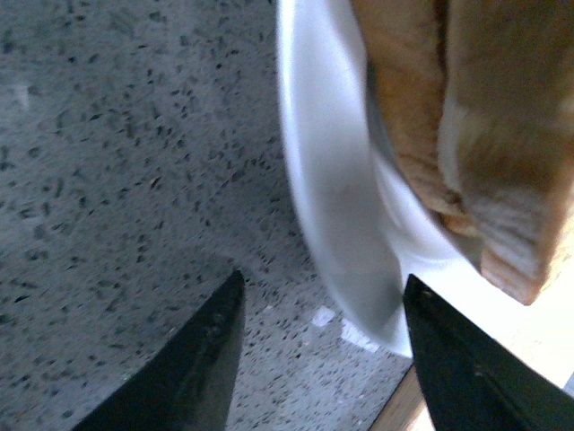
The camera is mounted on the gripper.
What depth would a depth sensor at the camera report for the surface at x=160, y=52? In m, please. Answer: 0.072m
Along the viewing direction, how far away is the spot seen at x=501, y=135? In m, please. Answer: 0.052m
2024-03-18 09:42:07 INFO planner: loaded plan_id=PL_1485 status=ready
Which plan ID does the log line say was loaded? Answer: PL_1485
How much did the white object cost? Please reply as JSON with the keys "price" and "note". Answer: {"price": null, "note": "The photo can't show what the white object cost."}
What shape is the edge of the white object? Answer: The white object's edge is a smooth curve.
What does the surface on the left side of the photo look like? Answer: Dark grey with pale speckles
